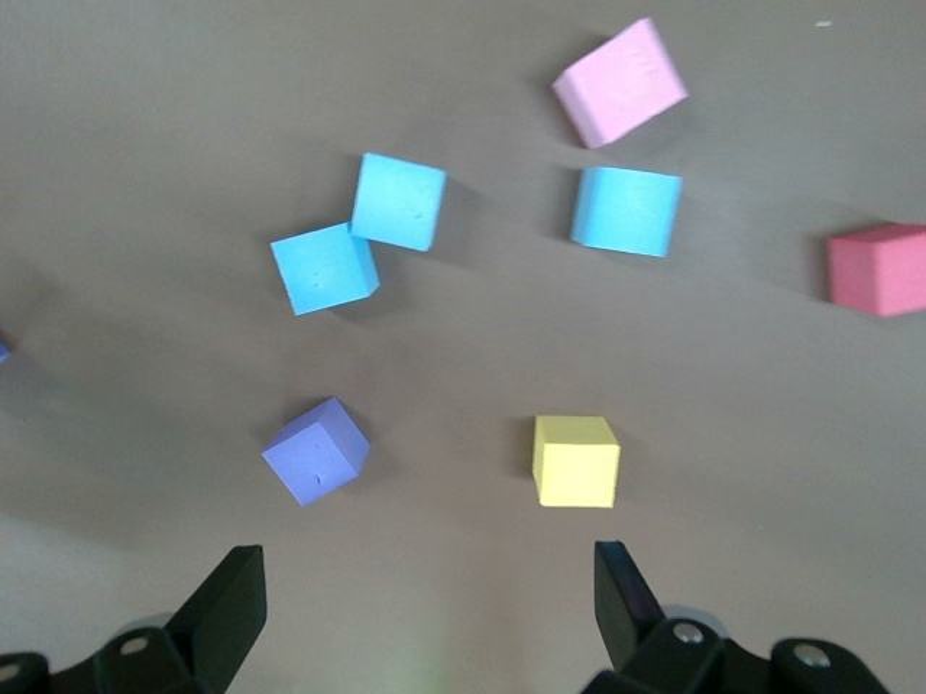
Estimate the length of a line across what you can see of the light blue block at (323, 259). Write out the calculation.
Real span ~ 5.7 cm
Edge pixels: (316, 231), (336, 304)
Span in the image = sqrt((336 - 316)**2 + (304 - 231)**2) = 76 px
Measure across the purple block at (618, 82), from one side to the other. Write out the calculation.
Real span ~ 5.9 cm
Edge pixels: (597, 48), (642, 121)
Span in the image = sqrt((642 - 597)**2 + (121 - 48)**2) = 86 px
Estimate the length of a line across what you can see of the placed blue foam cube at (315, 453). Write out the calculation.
Real span ~ 8.1 cm
Edge pixels: (281, 477), (358, 426)
Span in the image = sqrt((358 - 281)**2 + (477 - 426)**2) = 92 px
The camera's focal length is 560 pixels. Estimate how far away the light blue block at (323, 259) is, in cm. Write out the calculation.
Depth = focal length * real span / span in the image = 560 * 5.7 / 76 = 42.0 cm
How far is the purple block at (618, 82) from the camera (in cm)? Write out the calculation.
Depth = focal length * real span / span in the image = 560 * 5.9 / 86 = 38.4 cm
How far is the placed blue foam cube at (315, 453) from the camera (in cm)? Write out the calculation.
Depth = focal length * real span / span in the image = 560 * 8.1 / 92 = 49.3 cm
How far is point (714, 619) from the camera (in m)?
0.58
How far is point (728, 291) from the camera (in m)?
0.49
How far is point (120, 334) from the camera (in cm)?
50.4
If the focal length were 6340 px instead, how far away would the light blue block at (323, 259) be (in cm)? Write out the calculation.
Depth = focal length * real span / span in the image = 6340 * 5.7 / 76 = 475.5 cm
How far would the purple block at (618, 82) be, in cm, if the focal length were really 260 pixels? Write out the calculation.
Depth = focal length * real span / span in the image = 260 * 5.9 / 86 = 17.8 cm
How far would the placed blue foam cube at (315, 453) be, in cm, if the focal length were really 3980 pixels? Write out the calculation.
Depth = focal length * real span / span in the image = 3980 * 8.1 / 92 = 350.4 cm
